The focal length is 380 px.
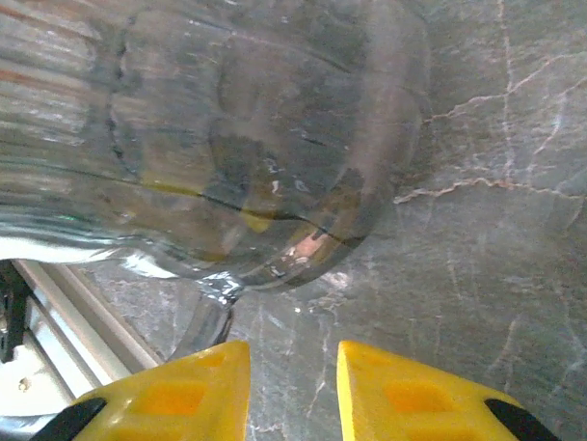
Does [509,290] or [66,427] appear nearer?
[66,427]

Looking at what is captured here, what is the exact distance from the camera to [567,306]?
0.077 metres

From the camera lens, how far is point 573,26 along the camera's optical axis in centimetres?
7.4

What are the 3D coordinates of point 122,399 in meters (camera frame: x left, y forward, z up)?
(0.029, 0.064, -0.030)

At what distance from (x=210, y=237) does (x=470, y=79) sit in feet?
0.225

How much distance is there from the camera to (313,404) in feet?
0.389

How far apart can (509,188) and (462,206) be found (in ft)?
0.035

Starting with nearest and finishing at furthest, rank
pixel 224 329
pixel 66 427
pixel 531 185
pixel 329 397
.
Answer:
pixel 66 427 < pixel 531 185 < pixel 329 397 < pixel 224 329

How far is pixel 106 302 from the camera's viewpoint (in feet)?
0.681

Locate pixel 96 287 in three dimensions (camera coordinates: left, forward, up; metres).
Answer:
(0.114, 0.218, -0.039)

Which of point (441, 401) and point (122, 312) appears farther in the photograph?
point (122, 312)

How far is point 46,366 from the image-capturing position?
0.873ft

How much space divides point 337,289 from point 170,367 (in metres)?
0.053

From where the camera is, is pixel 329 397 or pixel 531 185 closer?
pixel 531 185

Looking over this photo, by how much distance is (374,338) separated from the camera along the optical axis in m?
0.104

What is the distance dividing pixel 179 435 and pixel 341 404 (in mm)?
47

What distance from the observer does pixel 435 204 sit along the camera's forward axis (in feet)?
0.304

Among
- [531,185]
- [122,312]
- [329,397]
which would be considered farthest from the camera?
[122,312]

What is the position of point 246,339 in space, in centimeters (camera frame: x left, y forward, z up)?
(1.7, 13.6, -4.3)

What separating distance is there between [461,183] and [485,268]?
0.067ft

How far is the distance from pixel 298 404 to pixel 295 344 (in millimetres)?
20

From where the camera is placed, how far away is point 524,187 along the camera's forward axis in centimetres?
8.1

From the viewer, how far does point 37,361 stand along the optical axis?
0.277m
